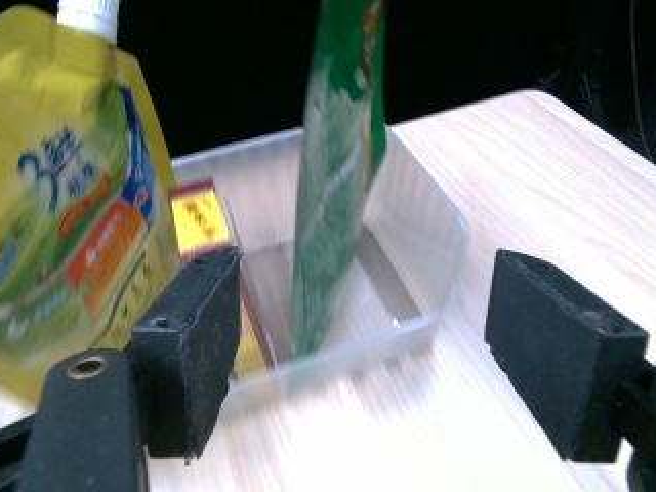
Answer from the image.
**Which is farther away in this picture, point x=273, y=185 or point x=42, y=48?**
Looking at point x=273, y=185 and point x=42, y=48, the one further back is point x=273, y=185.

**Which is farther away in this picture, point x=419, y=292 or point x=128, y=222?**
Looking at point x=419, y=292 and point x=128, y=222, the one further back is point x=419, y=292.

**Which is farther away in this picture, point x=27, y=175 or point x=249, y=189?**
Looking at point x=27, y=175 and point x=249, y=189, the one further back is point x=249, y=189.

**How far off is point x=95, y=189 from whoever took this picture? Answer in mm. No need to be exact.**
From the viewpoint of this photo, point x=95, y=189 is 193 millimetres away.

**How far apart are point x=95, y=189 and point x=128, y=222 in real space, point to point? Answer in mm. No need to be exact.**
Going straight from point x=95, y=189 to point x=128, y=222 covers 27 millimetres.

